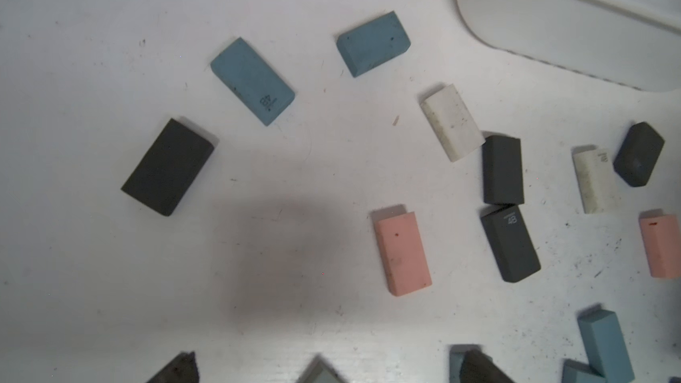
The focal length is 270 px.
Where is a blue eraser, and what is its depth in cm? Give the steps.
Position in the image: (237, 66)
Opposite edges: (223, 51), (282, 111)
Apparent span = sqrt((282 - 223)^2 + (111 - 51)^2) = 84 px
True span ≈ 4.6 cm
Distance from the camera = focal length * true span / apparent span = 270 * 4.6 / 84 = 14.8 cm
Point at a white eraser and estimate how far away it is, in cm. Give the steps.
Position in the image: (448, 114)
Opposite edges: (434, 93), (469, 152)
Apparent span = sqrt((469 - 434)^2 + (152 - 93)^2) = 69 px
True span ≈ 4.3 cm
Distance from the camera = focal length * true span / apparent span = 270 * 4.3 / 69 = 16.8 cm
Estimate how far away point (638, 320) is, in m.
0.202
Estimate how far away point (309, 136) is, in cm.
16.9
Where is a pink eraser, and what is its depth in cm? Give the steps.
Position in the image: (400, 243)
Opposite edges: (382, 259), (423, 249)
Apparent span = sqrt((423 - 382)^2 + (259 - 249)^2) = 42 px
True span ≈ 2.6 cm
Distance from the camera = focal length * true span / apparent span = 270 * 2.6 / 42 = 16.7 cm
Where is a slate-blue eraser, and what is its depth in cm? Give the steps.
Position in the image: (608, 360)
Opposite edges: (587, 355), (625, 344)
Apparent span = sqrt((625 - 587)^2 + (355 - 344)^2) = 40 px
True span ≈ 2.7 cm
Distance from the camera = focal length * true span / apparent span = 270 * 2.7 / 40 = 18.2 cm
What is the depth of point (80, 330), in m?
0.136
